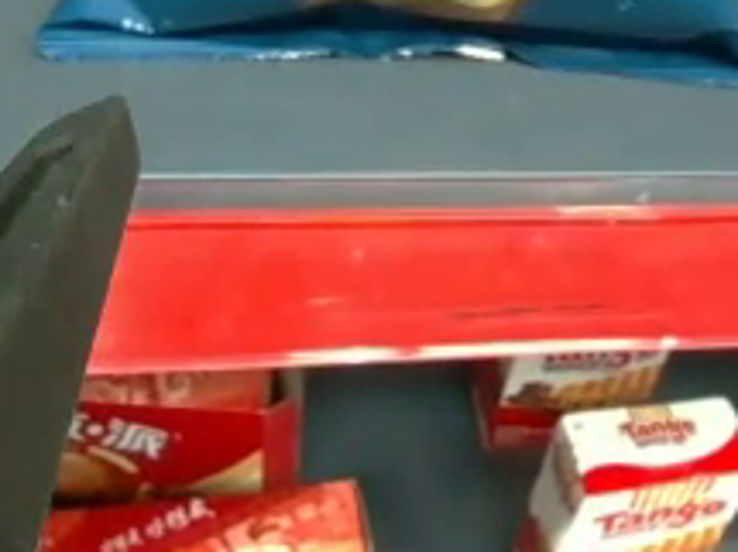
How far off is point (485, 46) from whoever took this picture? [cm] 31.6 cm
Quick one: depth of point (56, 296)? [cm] 10.8 cm
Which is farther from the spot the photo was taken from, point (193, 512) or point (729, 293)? Point (193, 512)
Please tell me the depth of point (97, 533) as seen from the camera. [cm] 54.6 cm
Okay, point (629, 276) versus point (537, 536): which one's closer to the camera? Point (629, 276)
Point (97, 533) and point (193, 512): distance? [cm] 4.4 cm
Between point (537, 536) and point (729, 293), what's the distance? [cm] 35.3 cm
